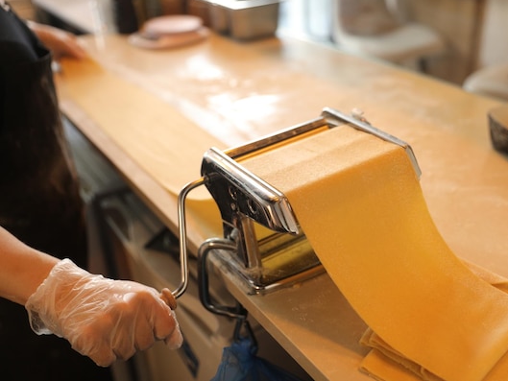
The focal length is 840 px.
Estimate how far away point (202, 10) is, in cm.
170.7
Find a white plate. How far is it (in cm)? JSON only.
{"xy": [168, 39], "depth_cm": 160.1}
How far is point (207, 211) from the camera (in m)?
1.02
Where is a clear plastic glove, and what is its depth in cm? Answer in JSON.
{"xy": [102, 315], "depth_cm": 82.3}
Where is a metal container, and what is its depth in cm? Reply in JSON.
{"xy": [241, 12], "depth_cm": 158.8}
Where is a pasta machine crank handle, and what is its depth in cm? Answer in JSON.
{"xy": [182, 246], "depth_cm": 92.8}
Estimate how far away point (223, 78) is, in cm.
143.0
